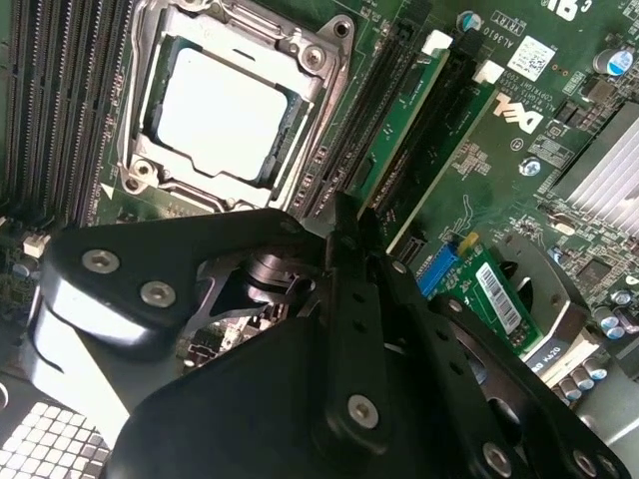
Operator: Would you say the surface at (101, 174) is behind the ram located at (404, 120), depth-wise, from the camera's view?
Robot: Yes
